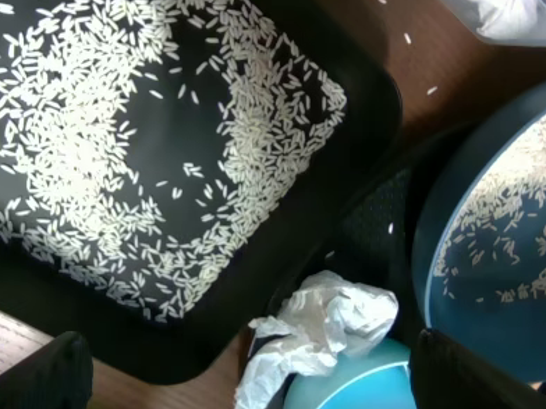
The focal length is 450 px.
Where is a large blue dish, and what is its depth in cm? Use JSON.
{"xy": [545, 337], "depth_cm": 29.9}
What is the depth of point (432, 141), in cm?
24.8
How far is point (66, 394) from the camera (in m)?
0.09
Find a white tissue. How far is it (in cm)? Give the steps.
Pixel: (334, 320)
Edge pixels: (286, 303), (325, 373)
Size in the image = √((325 − 286)² + (373 − 303)²) = 80 px
True size ≈ 4.4 cm
Depth = focal length × true size ÷ size in the image = 450 × 4.4 ÷ 80 = 24.8 cm
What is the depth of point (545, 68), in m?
0.27
